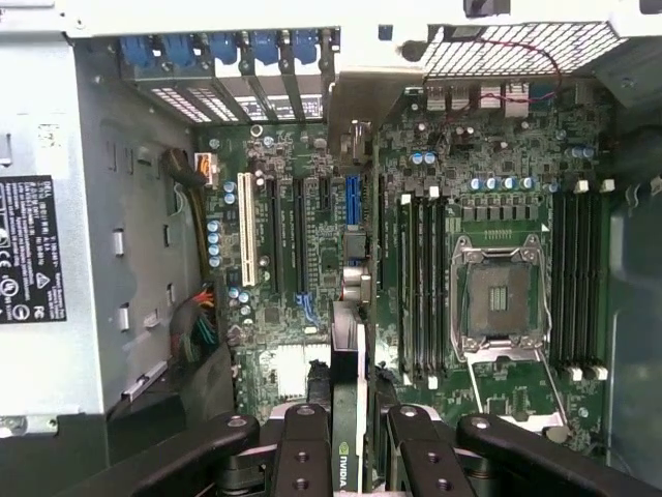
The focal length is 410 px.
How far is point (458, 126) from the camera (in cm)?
30.3
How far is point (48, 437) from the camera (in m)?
0.184
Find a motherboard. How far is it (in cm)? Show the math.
Location: (492, 202)
Edges: (215, 278), (603, 273)
Apparent span = √((603 - 215)² + (278 - 273)²) = 388 px
Physical span ≈ 30.8 cm
Depth = focal length · physical span / apparent span = 410 · 30.8 / 388 = 32.5 cm
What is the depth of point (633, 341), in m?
0.303
